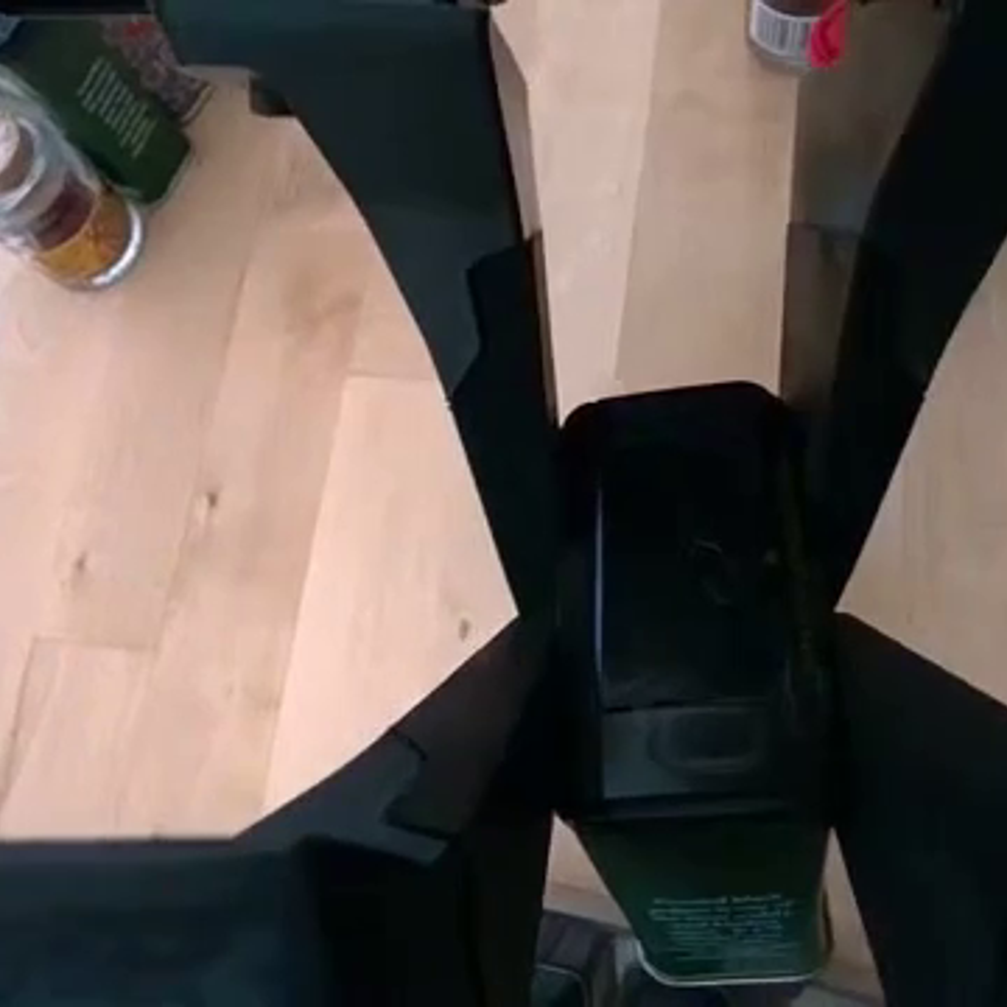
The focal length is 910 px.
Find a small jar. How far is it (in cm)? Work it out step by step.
Position in the image: (23, 186)
Endpoints: (5, 244), (73, 152)
Size in the image = √((73 − 5)² + (244 − 152)²) = 114 px
Actual size ≈ 3.9 cm
Depth = focal length × actual size / size in the image = 910 × 3.9 / 114 = 31.1 cm
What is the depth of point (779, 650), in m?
0.10
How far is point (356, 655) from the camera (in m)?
0.29
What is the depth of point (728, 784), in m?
0.09
